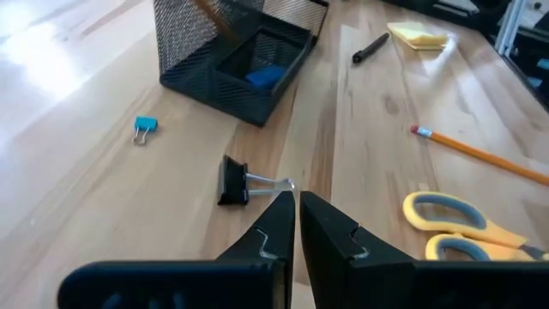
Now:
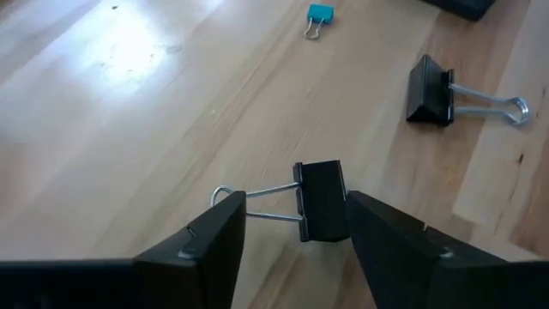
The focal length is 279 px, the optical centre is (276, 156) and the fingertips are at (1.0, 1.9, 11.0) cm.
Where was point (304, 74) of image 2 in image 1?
[132, 175]
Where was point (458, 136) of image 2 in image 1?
[254, 211]
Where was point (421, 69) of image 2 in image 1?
[224, 165]
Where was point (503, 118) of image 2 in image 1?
[281, 194]
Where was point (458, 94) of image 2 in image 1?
[252, 180]
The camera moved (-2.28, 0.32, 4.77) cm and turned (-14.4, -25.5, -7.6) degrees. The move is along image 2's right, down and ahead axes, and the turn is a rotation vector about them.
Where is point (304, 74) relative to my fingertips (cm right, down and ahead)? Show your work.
Same point in image 1: (132, 175)
Lens distortion: small
Without the rotation = (132, 175) rotated by (14.4, 25.5, 7.6) degrees = (269, 95)
Shift in x = 269 − 304 = -35 px
Pixels from centre = 269 − 276 = -7 px
Depth = (focal length × move right − pixels from centre × move ahead) ÷ shift = (279 × (-2.28) − (-7) × 4.77) ÷ (-35) = (-636.12 − (-33.39)) ÷ (-35) = -602.73 ÷ (-35) = 17.2 cm
Right of the camera = (x − centre x) × depth ÷ focal length = (304 − 276) × 17.2 ÷ 279 = 1.7 cm
Down from the camera = (y − centre y) × depth ÷ focal length = (74 − 156) × 17.2 ÷ 279 = -5.1 cm
Offset = (right, down, depth) − fingertips = (1.7, -5.1, 17.2) − (1.0, 1.9, 11.0) = (0.7, -7.0, 6.2) cm
Between the fingers? no
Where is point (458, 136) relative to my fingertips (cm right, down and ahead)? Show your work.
Same point in image 1: (254, 211)
Lens distortion: small
Without the rotation = (254, 211) rotated by (14.4, 25.5, 7.6) degrees = (380, 146)
Shift in x = 380 − 458 = -78 px
Pixels from centre = 380 − 276 = 104 px
Depth = (focal length × move right − pixels from centre × move ahead) ÷ shift = (279 × (-2.28) − 104 × 4.77) ÷ (-78) = (-636.12 − 496.08) ÷ (-78) = -1132.2 ÷ (-78) = 14.5 cm
Right of the camera = (x − centre x) × depth ÷ focal length = (458 − 276) × 14.5 ÷ 279 = 9.5 cm
Down from the camera = (y − centre y) × depth ÷ focal length = (136 − 156) × 14.5 ÷ 279 = -1.0 cm
Offset = (right, down, depth) − fingertips = (9.5, -1.0, 14.5) − (1.0, 1.9, 11.0) = (8.5, -2.9, 3.5) cm
Between the fingers? no
